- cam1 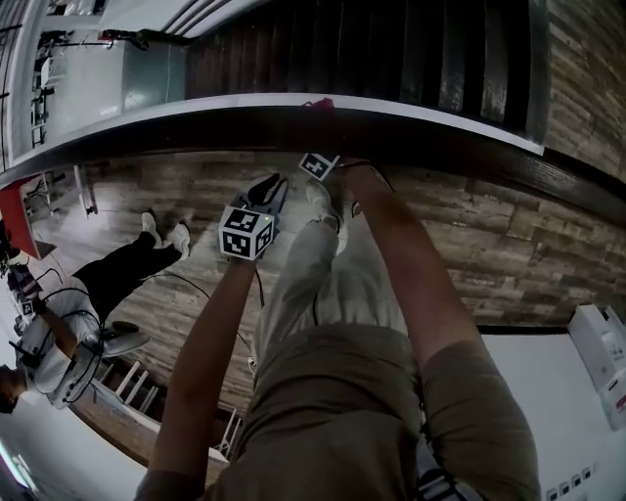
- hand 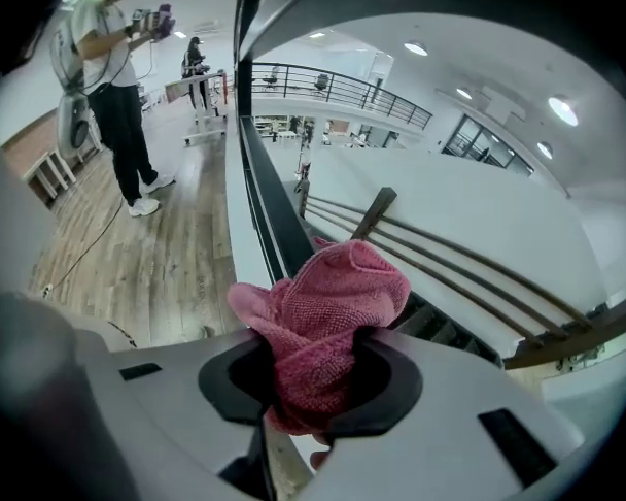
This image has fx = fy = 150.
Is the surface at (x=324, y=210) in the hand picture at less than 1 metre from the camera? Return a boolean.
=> False
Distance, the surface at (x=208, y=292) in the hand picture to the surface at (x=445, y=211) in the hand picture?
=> 1.908 metres.
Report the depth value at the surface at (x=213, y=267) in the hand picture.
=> 0.778 metres.
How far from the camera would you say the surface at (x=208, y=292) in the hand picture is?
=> 0.703 metres.
